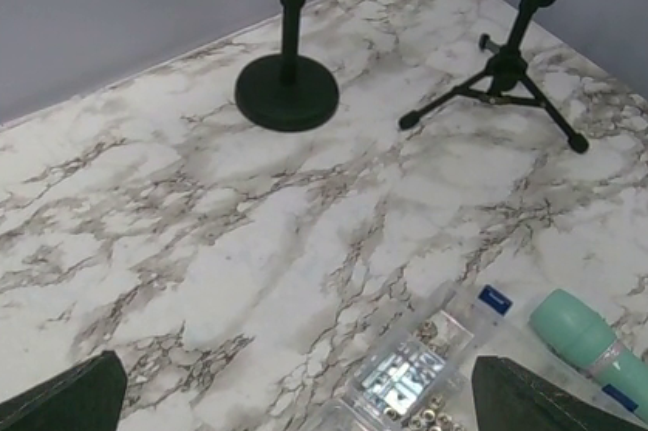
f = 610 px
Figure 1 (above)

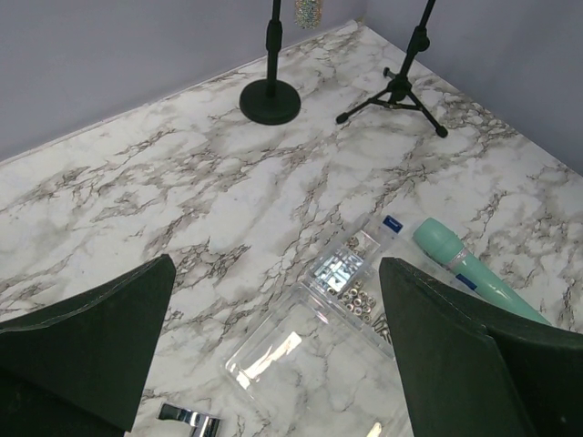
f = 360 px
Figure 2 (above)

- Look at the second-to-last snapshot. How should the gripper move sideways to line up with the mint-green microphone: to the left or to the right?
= right
